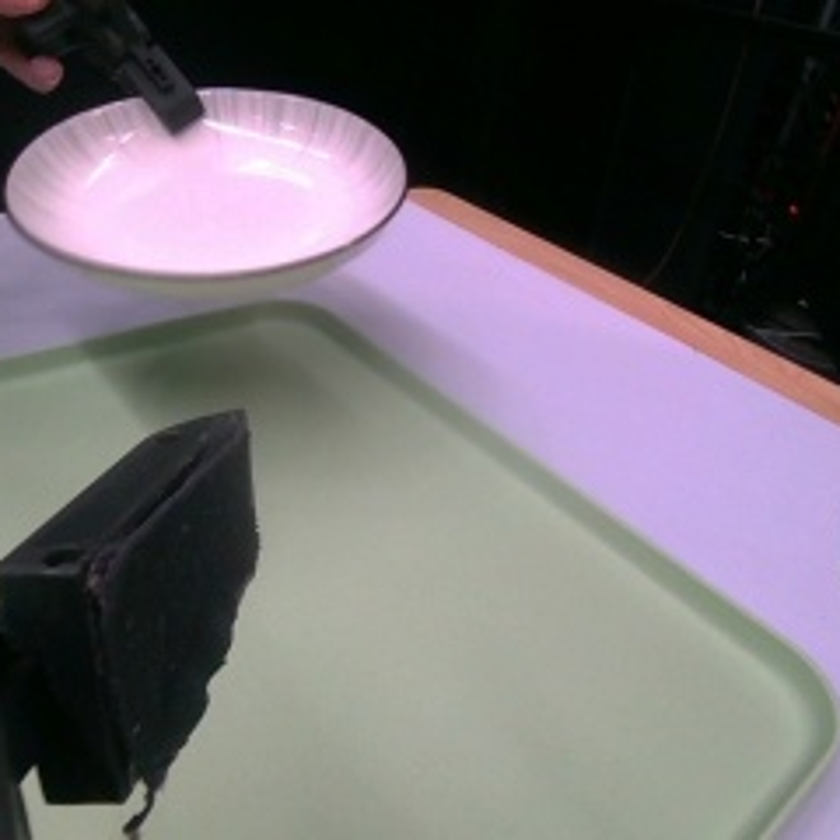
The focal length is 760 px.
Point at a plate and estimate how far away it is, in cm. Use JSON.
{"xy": [225, 208], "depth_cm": 39.5}
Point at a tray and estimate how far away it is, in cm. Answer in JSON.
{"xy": [495, 680], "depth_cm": 27.5}
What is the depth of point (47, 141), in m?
0.375
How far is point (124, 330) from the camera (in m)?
0.416
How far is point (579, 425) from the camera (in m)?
0.425
